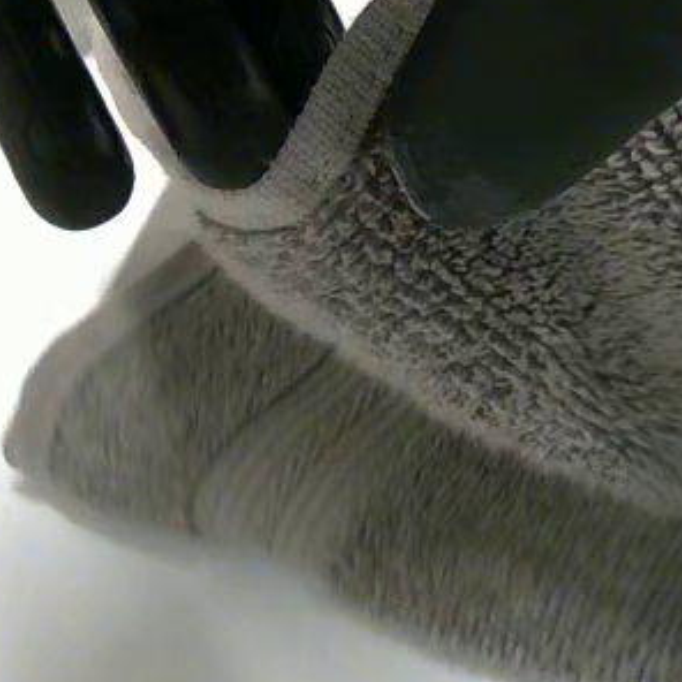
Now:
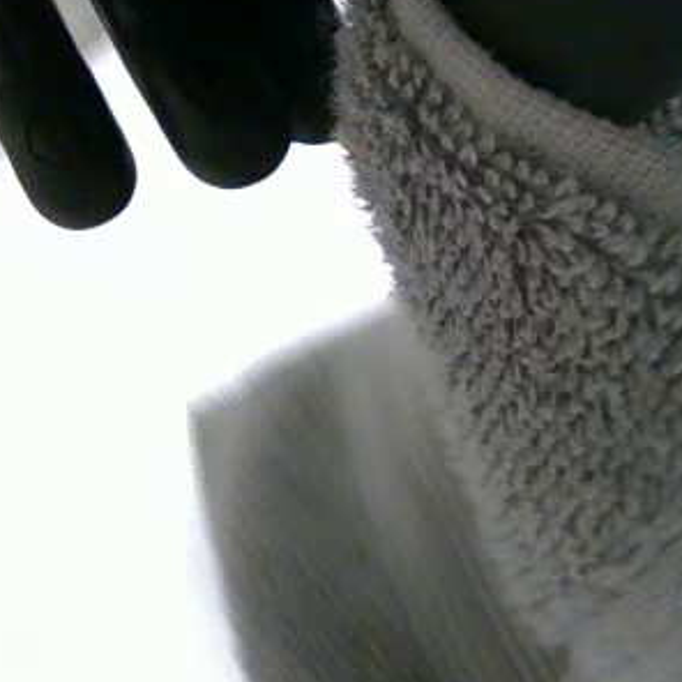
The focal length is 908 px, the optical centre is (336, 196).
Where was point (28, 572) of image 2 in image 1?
out of view
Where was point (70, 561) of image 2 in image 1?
out of view
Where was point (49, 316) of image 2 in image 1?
[8, 286]
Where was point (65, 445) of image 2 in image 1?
out of view
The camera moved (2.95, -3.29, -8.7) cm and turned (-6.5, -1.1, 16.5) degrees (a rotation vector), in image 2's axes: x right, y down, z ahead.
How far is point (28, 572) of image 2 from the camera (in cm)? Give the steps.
Same point in image 1: out of view, so can't triangulate
Depth ~ 35.4 cm
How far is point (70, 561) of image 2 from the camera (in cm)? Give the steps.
Same point in image 1: out of view, so can't triangulate
Depth ~ 34.7 cm
